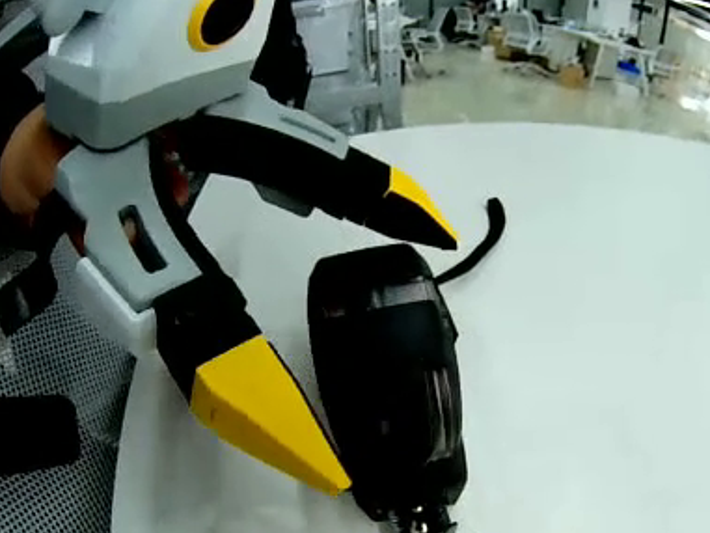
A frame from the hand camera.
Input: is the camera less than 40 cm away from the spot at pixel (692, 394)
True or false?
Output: true
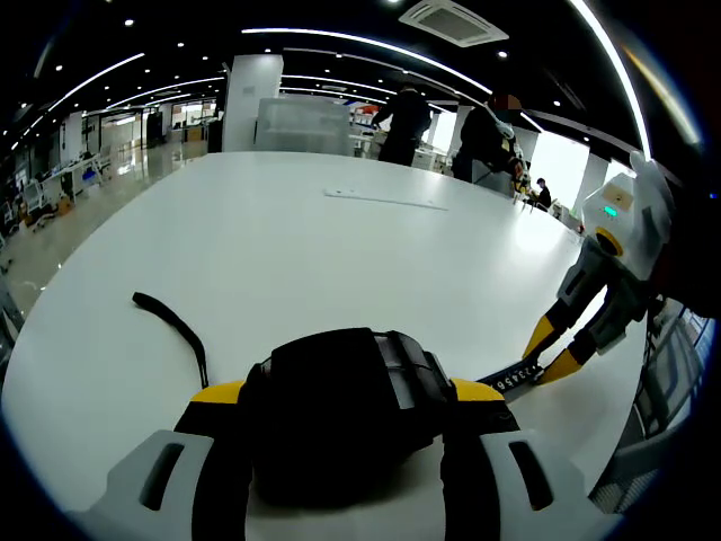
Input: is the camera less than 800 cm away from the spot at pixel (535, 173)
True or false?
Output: true
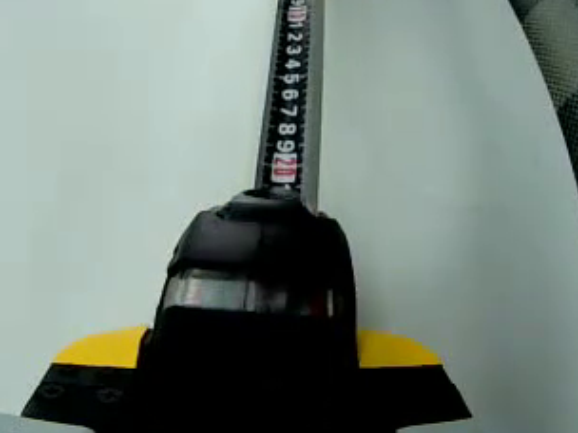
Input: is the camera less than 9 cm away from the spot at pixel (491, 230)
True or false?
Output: false
